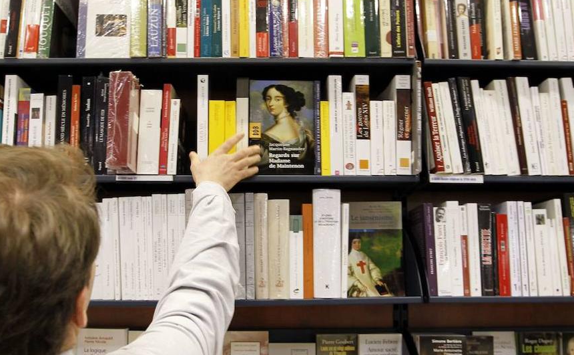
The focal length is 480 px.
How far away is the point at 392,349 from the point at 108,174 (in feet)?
3.75

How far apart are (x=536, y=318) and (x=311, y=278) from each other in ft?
3.18

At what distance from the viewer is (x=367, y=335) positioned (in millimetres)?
1697

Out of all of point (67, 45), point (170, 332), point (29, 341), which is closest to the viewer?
point (29, 341)

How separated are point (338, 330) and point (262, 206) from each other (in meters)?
0.59

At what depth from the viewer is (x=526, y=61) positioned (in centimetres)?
168

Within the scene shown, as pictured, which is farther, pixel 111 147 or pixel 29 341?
pixel 111 147

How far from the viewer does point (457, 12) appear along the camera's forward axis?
170 cm

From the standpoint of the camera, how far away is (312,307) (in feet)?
5.98

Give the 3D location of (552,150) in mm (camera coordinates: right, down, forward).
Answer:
(889, -90, 1661)

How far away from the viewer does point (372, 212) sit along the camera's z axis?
5.45 ft

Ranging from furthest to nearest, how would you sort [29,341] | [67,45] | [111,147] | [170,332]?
[67,45] → [111,147] → [170,332] → [29,341]

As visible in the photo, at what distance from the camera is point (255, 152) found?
1538 millimetres

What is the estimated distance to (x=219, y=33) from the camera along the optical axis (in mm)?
1623

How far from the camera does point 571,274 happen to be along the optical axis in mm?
1605

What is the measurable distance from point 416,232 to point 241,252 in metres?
0.61

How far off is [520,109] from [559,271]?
0.55 meters

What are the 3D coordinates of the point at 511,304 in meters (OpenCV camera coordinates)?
(0.87, 0.49, 1.89)

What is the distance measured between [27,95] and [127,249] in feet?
2.07

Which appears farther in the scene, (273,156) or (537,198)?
(537,198)

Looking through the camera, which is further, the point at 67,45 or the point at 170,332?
the point at 67,45

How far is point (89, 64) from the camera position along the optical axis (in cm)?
160

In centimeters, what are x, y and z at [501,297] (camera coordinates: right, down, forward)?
(68, 39, 156)
